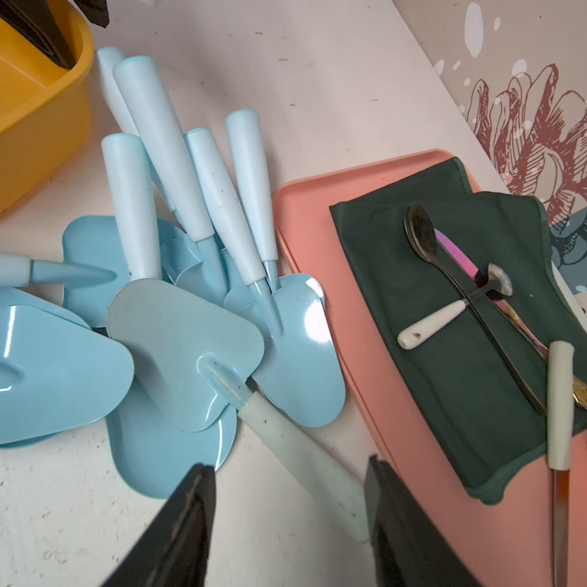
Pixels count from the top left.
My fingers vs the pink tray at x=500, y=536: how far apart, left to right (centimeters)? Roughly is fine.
Right: 16 cm.
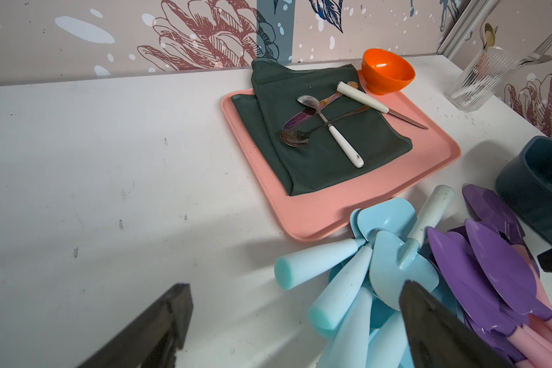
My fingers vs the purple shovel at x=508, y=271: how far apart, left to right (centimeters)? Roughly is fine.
Right: 25 cm.
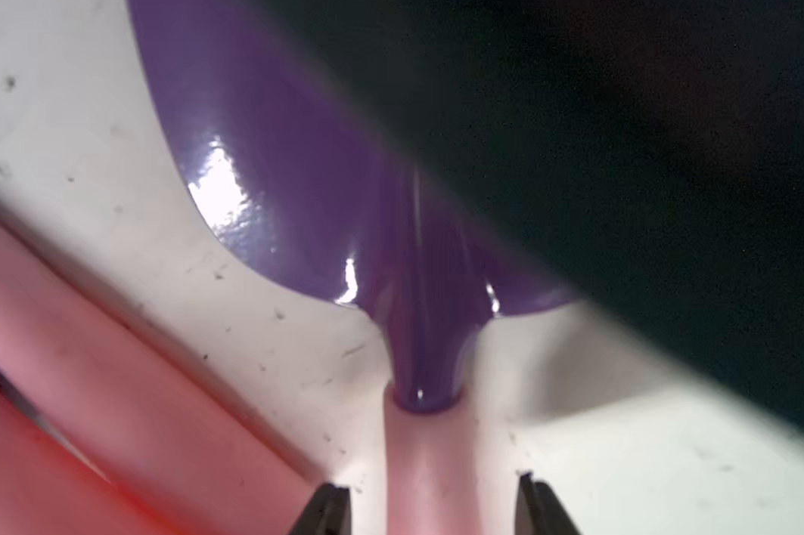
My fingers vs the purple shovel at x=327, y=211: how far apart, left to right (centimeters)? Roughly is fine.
Left: 2 cm.
